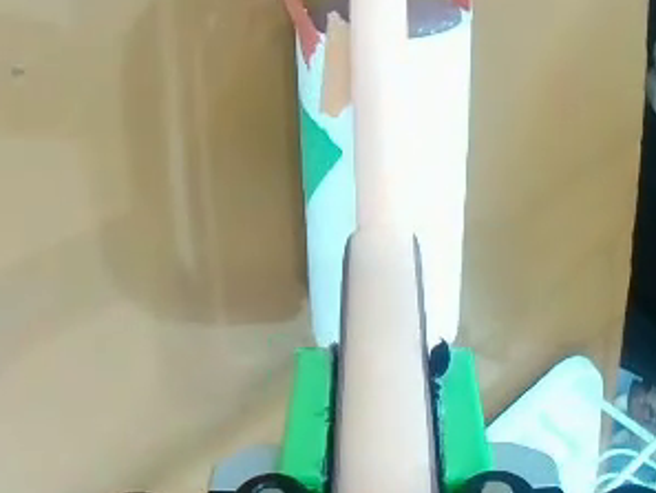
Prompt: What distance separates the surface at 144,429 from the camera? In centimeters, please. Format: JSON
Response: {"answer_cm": 24.2}

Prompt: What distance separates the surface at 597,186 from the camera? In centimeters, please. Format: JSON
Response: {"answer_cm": 35.4}

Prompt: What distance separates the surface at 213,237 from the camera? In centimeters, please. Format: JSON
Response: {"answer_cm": 22.8}

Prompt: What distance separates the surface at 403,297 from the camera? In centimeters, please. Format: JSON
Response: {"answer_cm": 14.6}

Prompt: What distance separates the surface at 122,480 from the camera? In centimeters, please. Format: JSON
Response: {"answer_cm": 24.5}

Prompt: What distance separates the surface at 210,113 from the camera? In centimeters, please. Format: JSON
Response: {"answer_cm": 20.9}

